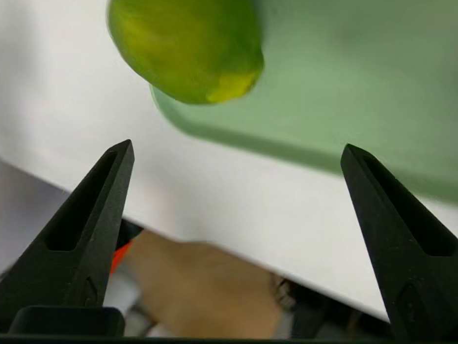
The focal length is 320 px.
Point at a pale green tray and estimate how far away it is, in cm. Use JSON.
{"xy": [380, 54], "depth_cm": 15.3}
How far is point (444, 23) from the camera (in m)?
0.134
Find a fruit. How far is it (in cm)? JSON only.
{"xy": [185, 32], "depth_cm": 13.3}
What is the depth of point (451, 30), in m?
0.134
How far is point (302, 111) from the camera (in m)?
0.192
